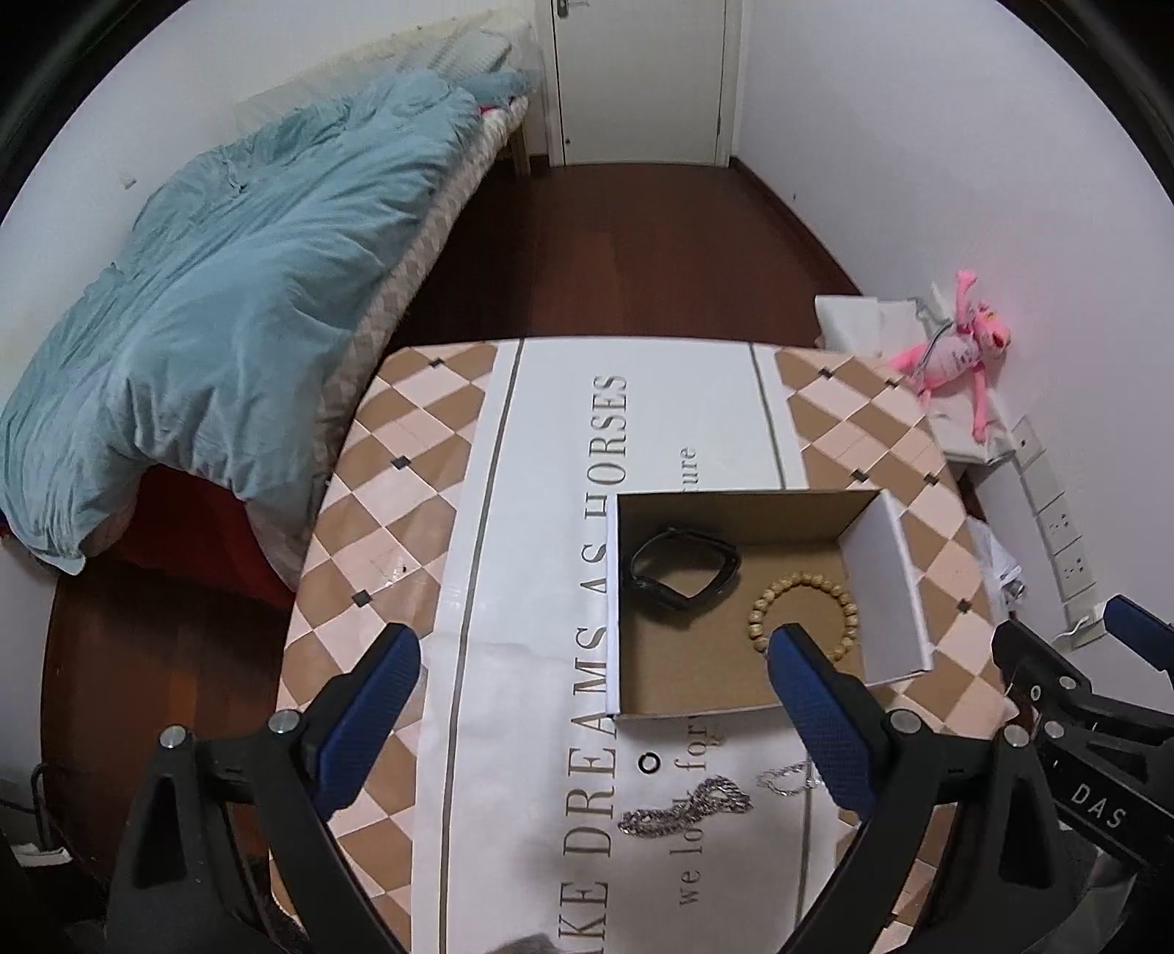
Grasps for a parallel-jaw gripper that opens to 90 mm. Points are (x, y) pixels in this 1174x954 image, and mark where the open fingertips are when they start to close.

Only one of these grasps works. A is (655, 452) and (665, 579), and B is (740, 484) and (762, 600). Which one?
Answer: B

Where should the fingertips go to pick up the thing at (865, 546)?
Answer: [[729, 486], [735, 618]]

